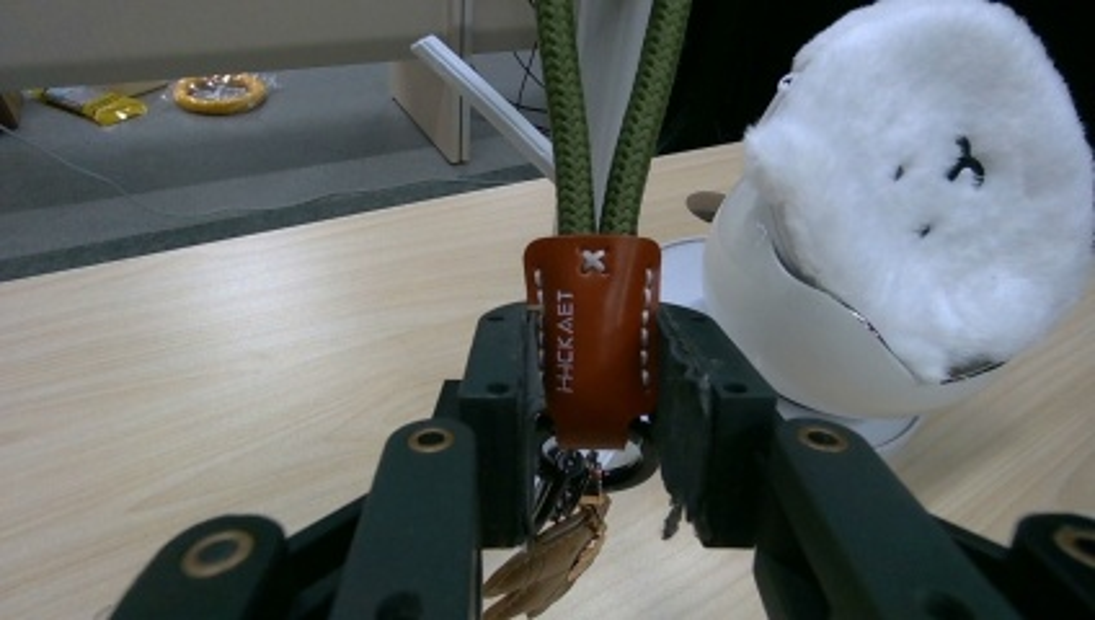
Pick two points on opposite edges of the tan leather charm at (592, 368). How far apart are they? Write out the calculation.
True size ≈ 3.8 cm
Edges: (592, 236), (592, 445)
Apparent size = 445 - 236 = 209 px
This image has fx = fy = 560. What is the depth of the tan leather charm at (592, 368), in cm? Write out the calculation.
Depth = focal length * true size / apparent size = 560 * 3.8 / 209 = 10.2 cm
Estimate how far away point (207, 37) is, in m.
1.165
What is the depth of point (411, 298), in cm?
31.6
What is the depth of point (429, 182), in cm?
161.5
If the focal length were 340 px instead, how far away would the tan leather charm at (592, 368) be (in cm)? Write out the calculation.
Depth = focal length * true size / apparent size = 340 * 3.8 / 209 = 6.2 cm
